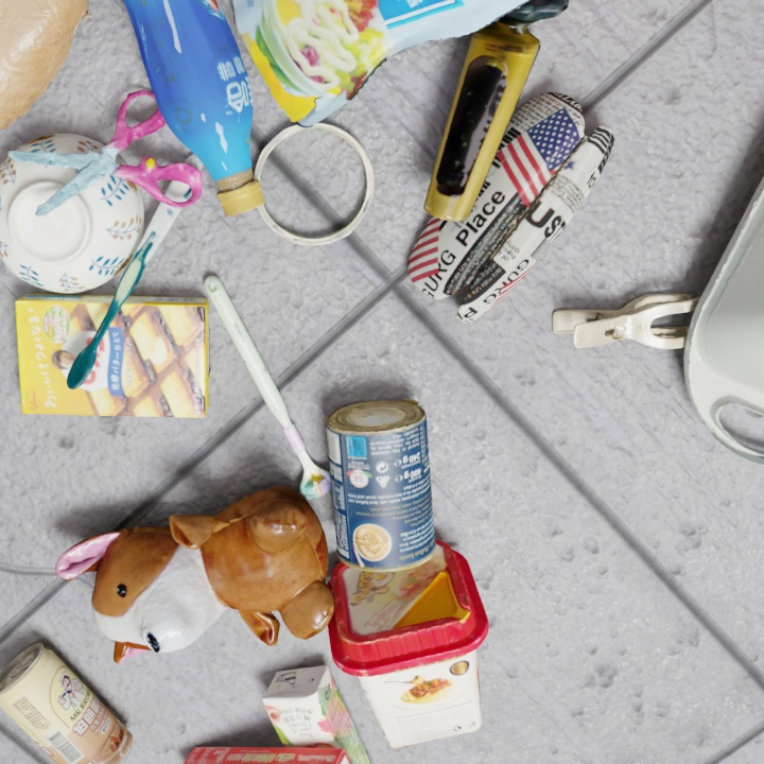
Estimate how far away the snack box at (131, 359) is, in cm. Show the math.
Edges: (17, 354), (209, 357)
Physical size across the view ≈ 14.3 cm
Size in the image = √((209 − 17)² + (357 − 354)²) = 192 px
Focal length ≈ 970 px
Depth = focal length × physical size ÷ size in the image = 970 × 14.3 ÷ 192 = 72.2 cm
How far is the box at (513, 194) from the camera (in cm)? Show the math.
Edges: (584, 111), (432, 298)
Physical size across the view ≈ 16.8 cm
Size in the image = √((584 − 432)² + (298 − 111)²) = 241 px
Depth = focal length × physical size ÷ size in the image = 970 × 16.8 ÷ 241 = 67.6 cm
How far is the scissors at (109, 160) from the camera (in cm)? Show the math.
Edges: (12, 159), (152, 92)
Physical size across the view ≈ 10.5 cm
Size in the image = √((152 − 12)² + (159 − 92)²) = 155 px
Depth = focal length × physical size ÷ size in the image = 970 × 10.5 ÷ 155 = 65.7 cm
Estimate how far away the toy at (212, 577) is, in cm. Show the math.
Edges: (94, 617), (327, 552)
Physical size across the view ≈ 18.2 cm
Size in the image = √((327 − 94)² + (617 − 552)²) = 242 px
Depth = focal length × physical size ÷ size in the image = 970 × 18.2 ÷ 242 = 73.0 cm
